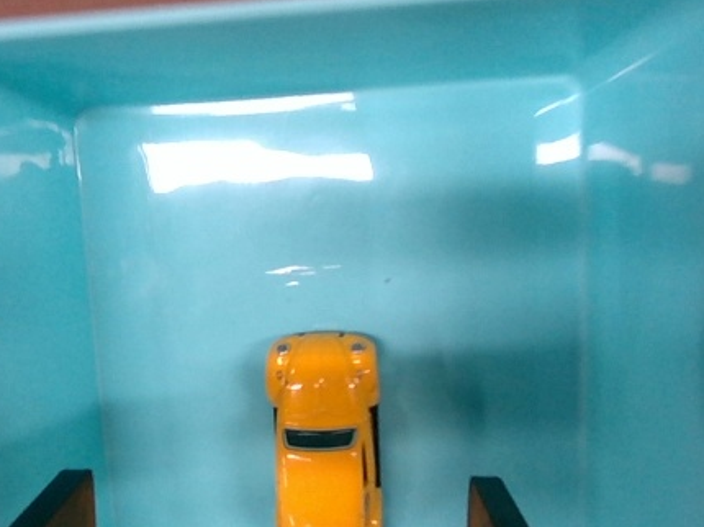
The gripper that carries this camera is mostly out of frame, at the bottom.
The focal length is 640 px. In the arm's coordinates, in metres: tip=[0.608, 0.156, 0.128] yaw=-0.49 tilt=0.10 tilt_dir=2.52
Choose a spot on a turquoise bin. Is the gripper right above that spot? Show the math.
Turquoise bin: at (483, 174)
Going straight down, the gripper lands at: (319, 410)
Error right in the picture ≈ 0.069 m
Error up in the picture ≈ 0.094 m
Picture right, in the arm's axes = (cos(yaw), sin(yaw)) = (cos(-0.49), sin(-0.49)) = (0.882, -0.471)
Picture up, in the arm's axes = (-sin(yaw), cos(yaw)) = (0.471, 0.882)
Move = error right × picture right + error up × picture up = 0.069 × (0.882, -0.471) + 0.094 × (0.471, 0.882) = (0.105, 0.050) m
Target = tip + move = (0.608, 0.156) + (0.105, 0.050) = (0.713, 0.206) m
Length of the move = √(0.105² + 0.050²) = 0.116 m
Lined up (within 0.02 m)? 0.116 ≥ 0.02, so no
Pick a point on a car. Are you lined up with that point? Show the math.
Car: at (323, 375)
Going straight down, the gripper lands at: (319, 410)
Error right in the picture ≈ 0.001 m
Error up in the picture ≈ 0.013 m
Picture right, in the arm's axes = (cos(yaw), sin(yaw)) = (cos(-0.49), sin(-0.49)) = (0.882, -0.471)
Picture up, in the arm's axes = (-sin(yaw), cos(yaw)) = (0.471, 0.882)
Move = error right × picture right + error up × picture up = 0.001 × (0.882, -0.471) + 0.013 × (0.471, 0.882) = (0.007, 0.011) m
Target = tip + move = (0.608, 0.156) + (0.007, 0.011) = (0.615, 0.167) m
Length of the move = √(0.007² + 0.011²) = 0.013 m
Lined up (within 0.02 m)? 0.013 < 0.02, so yes
